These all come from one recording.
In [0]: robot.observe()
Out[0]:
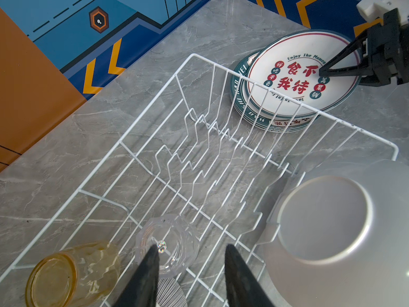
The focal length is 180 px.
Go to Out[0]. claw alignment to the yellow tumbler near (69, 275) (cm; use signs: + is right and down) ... [-14.7, +13.1]
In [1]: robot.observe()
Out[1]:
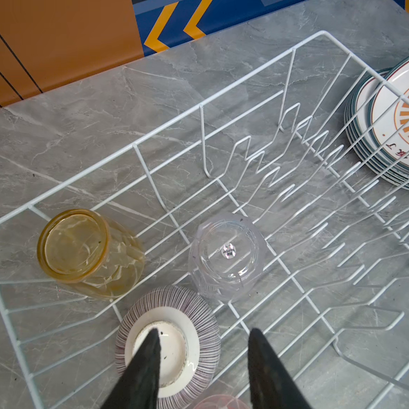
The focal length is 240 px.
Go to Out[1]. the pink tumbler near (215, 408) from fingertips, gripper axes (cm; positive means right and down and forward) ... [+1.4, +21.8, +8.1]
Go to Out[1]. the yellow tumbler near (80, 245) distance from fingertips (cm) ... 16.2
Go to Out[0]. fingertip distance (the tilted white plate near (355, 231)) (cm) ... 16.6
